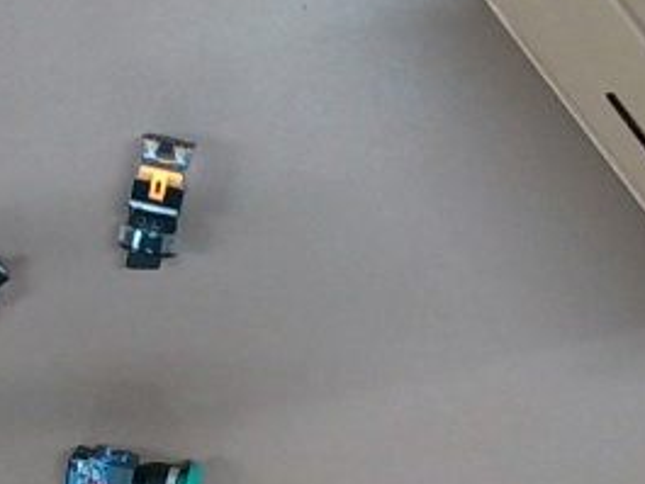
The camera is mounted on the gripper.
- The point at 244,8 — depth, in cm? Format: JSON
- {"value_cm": 54.1}
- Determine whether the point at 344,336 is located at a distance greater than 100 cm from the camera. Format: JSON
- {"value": false}
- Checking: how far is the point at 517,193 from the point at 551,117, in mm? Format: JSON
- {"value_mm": 47}
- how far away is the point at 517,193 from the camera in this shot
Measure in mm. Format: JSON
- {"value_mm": 566}
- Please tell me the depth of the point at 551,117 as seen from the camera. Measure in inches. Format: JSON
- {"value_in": 22.1}
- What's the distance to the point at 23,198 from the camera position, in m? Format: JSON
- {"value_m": 0.547}
